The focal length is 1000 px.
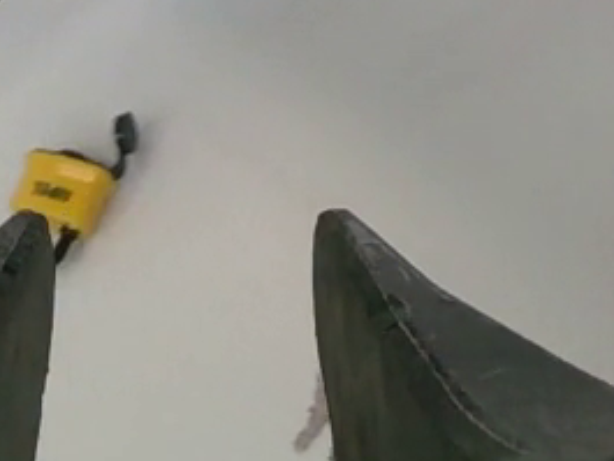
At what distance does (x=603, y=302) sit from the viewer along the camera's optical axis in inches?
18.63

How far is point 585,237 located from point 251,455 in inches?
7.29

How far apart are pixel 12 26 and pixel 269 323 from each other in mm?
273

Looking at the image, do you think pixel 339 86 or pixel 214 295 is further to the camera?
pixel 339 86

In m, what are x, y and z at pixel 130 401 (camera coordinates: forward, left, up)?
(0.482, 0.085, -0.081)

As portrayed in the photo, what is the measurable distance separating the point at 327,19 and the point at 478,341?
0.501 m

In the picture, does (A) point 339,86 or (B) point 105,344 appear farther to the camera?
(A) point 339,86

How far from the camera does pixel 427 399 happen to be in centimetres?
8.2

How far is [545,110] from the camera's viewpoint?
0.527m

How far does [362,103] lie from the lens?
0.546 metres

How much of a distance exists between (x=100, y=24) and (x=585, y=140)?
11.48 inches

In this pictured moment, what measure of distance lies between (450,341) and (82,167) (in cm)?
44.4

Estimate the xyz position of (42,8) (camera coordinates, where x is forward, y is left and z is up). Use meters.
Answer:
(0.619, 0.171, 0.143)

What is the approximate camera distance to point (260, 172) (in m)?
0.534

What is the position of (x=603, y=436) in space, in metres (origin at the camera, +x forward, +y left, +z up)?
(0.070, -0.019, -0.013)

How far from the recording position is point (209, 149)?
545 millimetres

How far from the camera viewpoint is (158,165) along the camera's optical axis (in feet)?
1.791

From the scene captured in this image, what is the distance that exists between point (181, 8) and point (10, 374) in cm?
51.3

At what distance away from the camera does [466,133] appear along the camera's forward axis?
52.8 cm

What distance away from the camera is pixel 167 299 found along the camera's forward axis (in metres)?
0.504
